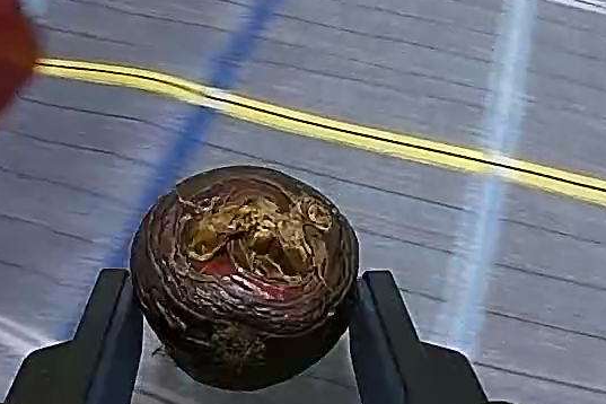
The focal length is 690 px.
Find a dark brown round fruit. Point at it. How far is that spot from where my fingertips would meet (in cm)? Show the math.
Where the fingertips would meet: at (247, 303), depth ≈ 12.9 cm
Dark brown round fruit: at (245, 265), depth ≈ 10.7 cm
Ahead = object depth − fingertip depth = 10.7 − 12.9 = -2.2 cm
Right of the fingertips ≈ -0.1 cm
Down from the fingertips ≈ -1.2 cm
Straight-line distance = √(ahead² + right² + down²) = √((-2.2)² + (-0.1)² + (-1.2)²) = 2.5 cm
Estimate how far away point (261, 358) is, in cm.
10.7
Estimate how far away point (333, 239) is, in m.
0.113
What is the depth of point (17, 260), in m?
0.213
